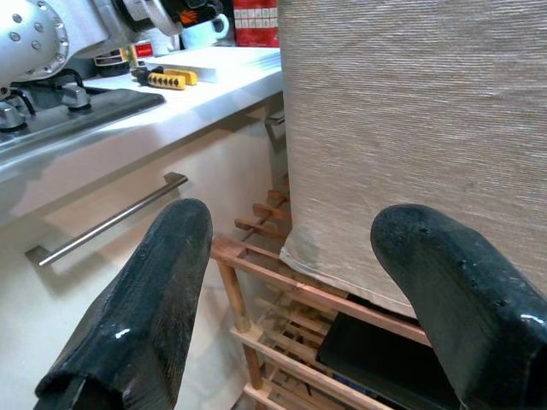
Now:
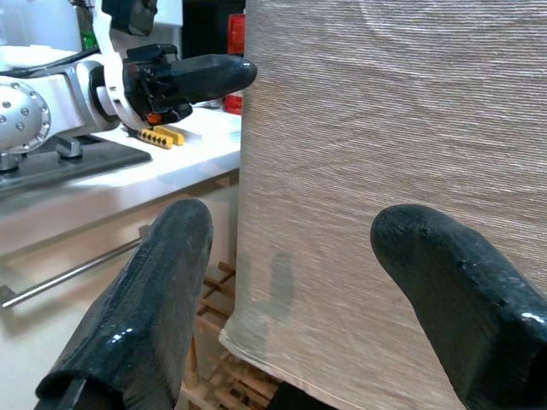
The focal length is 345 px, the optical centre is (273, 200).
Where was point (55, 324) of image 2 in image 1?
[97, 280]
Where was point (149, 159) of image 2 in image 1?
[164, 101]
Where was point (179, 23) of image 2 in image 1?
out of view
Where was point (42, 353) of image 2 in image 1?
hidden
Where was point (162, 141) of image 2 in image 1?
[174, 82]
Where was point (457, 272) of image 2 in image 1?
on the gripper
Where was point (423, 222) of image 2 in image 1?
on the gripper
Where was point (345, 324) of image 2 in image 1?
hidden
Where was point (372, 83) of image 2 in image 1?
out of view
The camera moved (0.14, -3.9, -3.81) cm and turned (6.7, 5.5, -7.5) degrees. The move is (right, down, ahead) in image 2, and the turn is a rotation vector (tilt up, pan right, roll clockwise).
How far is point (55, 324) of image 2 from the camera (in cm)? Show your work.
In image 1: (97, 280)
Lens distortion: small
Without the rotation = (97, 280) rotated by (-6.7, -5.5, 7.5) degrees = (34, 301)
Parallax in y = 301 - 324 = -23 px
Pixels from centre = 301 - 200 = 101 px
Depth = (focal length * move down - pixels from centre * move ahead) / parallax = (345 * (-3.9) - 101 * (-3.81)) / (-23) = (-1345.5 - (-384.81)) / (-23) = -960.69 / (-23) = 41.8 cm
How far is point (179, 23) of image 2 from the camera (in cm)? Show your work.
In image 1: out of view, so can't triangulate
Depth by eye: about 84.1 cm
